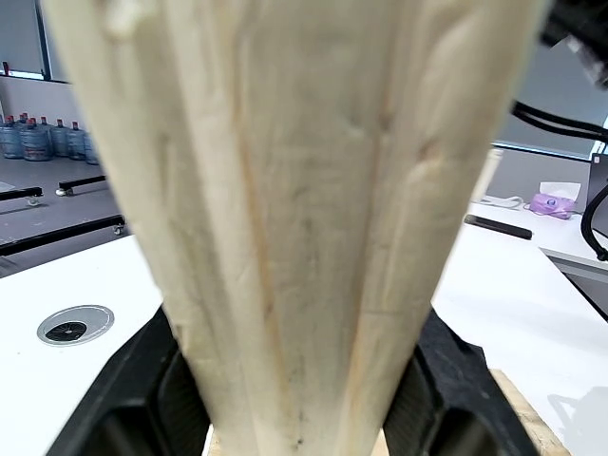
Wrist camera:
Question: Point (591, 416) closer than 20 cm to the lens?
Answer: No

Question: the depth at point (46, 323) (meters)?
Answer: About 0.266 m

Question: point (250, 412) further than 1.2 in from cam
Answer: Yes

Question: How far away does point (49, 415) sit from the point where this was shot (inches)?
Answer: About 7.6 in

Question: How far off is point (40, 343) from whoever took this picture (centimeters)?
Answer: About 24.5 cm

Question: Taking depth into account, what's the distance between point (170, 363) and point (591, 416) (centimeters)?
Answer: About 39.2 cm

